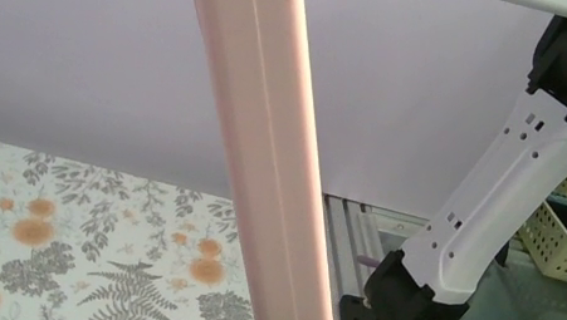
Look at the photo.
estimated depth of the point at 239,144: 75 mm
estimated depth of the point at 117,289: 568 mm
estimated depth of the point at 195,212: 712 mm
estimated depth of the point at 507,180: 436 mm
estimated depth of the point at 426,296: 475 mm
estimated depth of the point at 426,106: 768 mm
